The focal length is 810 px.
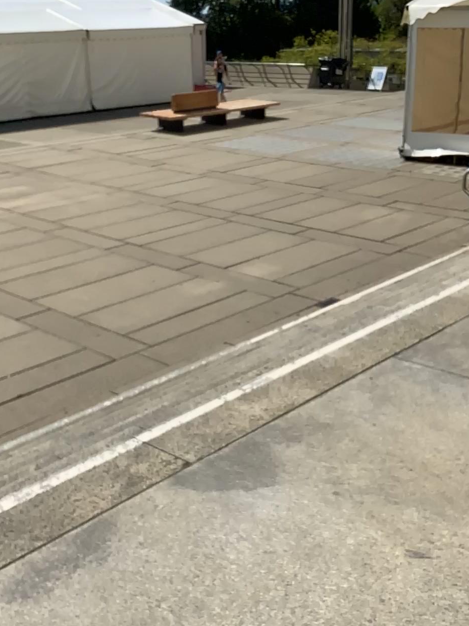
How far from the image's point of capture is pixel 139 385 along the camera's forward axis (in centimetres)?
363

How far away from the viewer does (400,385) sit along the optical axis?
3.55 metres

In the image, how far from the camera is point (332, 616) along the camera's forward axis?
7.12ft

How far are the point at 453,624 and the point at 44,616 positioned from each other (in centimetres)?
111

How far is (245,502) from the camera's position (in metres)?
2.72

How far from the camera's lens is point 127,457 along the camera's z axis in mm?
3041

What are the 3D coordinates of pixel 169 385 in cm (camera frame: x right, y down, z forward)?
(-29, 32, 362)

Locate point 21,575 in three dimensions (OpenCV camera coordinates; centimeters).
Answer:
(-63, 78, 241)

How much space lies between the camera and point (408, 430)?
3.15 meters

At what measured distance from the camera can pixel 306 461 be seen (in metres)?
2.97

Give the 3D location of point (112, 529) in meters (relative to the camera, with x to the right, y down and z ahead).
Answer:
(-0.39, 0.70, 2.61)

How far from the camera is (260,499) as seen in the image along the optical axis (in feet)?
8.97

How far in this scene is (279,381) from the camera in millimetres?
3591
